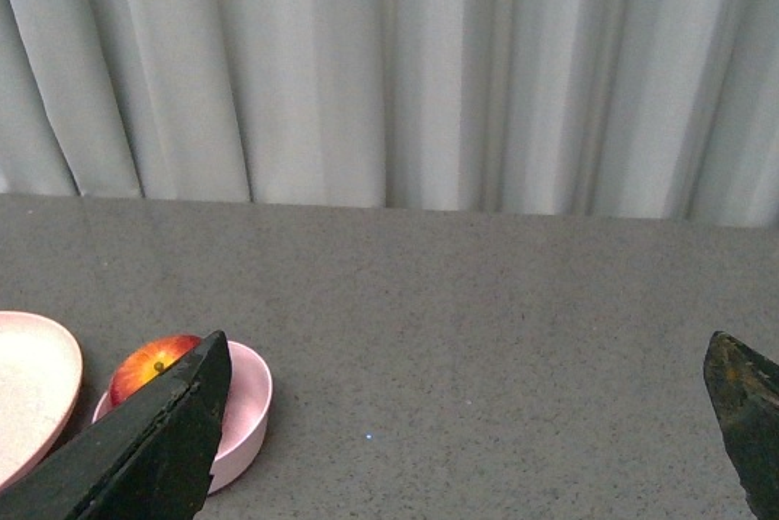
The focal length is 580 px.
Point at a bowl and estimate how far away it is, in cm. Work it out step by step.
Location: (253, 384)
Edges: (235, 479), (252, 350)
Size in pixels = sqrt((252 - 235)^2 + (479 - 350)^2) = 130 px
True size ≈ 9.1 cm
Depth = focal length * true size / size in pixels = 580 * 9.1 / 130 = 40.6 cm
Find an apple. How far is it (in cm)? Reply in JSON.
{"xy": [153, 358], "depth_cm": 38.7}
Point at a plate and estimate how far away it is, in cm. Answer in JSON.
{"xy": [13, 365], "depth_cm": 49.2}
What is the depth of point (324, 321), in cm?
54.5
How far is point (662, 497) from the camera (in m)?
0.387
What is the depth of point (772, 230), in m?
0.686
